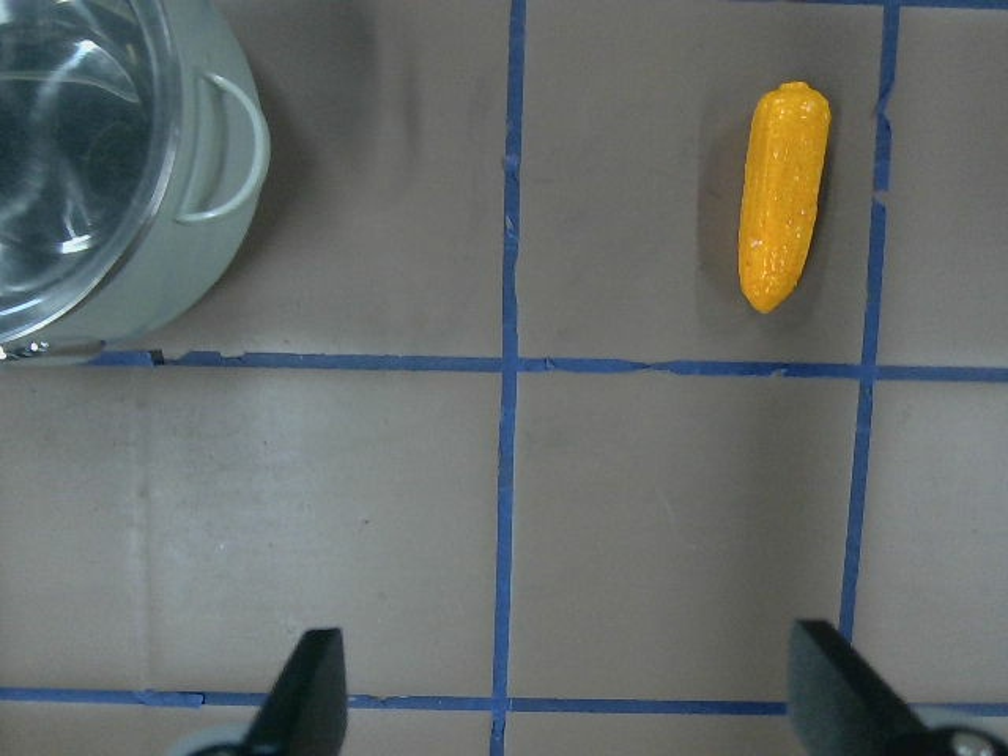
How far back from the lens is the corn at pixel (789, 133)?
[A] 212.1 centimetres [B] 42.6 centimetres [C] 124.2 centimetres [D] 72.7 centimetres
[B] 42.6 centimetres
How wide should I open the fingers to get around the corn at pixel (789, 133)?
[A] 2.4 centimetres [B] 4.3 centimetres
[B] 4.3 centimetres
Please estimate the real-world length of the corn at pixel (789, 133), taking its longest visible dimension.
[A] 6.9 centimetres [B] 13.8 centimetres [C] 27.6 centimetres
[B] 13.8 centimetres
